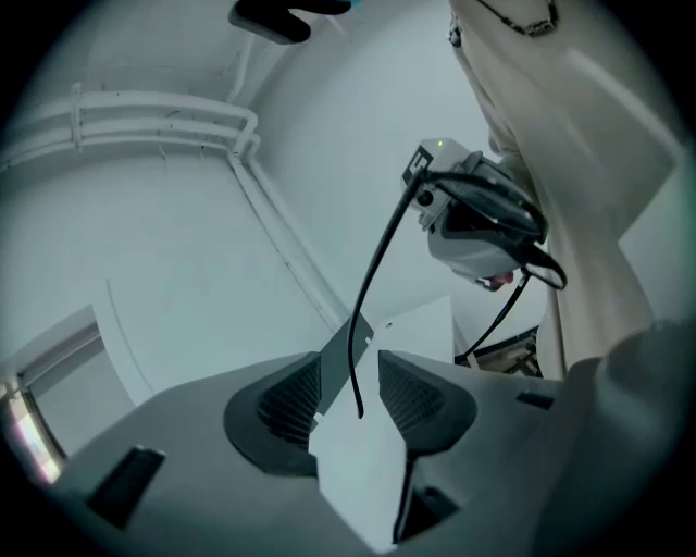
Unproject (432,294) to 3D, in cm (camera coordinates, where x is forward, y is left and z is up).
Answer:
(104.7, -57.5, -13.6)

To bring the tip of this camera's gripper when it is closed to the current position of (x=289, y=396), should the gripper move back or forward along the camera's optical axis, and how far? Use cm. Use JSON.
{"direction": "back", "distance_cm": 3.3}

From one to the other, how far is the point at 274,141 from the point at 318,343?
1.75 meters

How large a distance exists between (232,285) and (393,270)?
1.00m

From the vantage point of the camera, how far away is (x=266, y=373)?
76 millimetres

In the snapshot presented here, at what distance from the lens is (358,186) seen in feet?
3.42

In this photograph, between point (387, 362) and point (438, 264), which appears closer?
point (387, 362)

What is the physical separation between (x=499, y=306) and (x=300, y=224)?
1.62 meters

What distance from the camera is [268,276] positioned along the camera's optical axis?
3.204 feet

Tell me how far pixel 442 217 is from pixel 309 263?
3.861ft

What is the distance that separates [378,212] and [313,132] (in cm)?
85.4

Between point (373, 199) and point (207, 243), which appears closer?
point (207, 243)

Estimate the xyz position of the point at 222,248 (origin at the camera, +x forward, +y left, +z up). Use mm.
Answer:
(829, 748, 154)

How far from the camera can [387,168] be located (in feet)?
3.05

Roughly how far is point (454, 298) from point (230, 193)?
1809 mm

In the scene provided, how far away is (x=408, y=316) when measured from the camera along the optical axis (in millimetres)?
1125

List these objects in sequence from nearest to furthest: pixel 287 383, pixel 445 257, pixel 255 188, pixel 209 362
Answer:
pixel 287 383 < pixel 445 257 < pixel 209 362 < pixel 255 188

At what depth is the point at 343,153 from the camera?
1.01 metres

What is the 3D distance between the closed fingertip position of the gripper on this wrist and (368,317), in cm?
123.2

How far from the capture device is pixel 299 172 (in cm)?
118.8

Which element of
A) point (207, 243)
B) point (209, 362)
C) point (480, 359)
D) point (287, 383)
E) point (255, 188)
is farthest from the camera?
point (255, 188)

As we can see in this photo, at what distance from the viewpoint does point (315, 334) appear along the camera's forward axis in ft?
3.35

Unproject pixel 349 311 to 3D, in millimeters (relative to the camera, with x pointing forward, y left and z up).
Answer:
(1265, -10, -293)

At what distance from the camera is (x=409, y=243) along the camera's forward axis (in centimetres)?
101.6

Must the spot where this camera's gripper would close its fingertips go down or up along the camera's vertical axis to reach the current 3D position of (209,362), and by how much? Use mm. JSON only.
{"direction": "down", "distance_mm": 337}

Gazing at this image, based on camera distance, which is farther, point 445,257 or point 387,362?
point 445,257

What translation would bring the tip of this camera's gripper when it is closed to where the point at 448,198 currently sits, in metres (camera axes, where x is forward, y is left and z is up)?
(0.034, -0.095, 0.132)
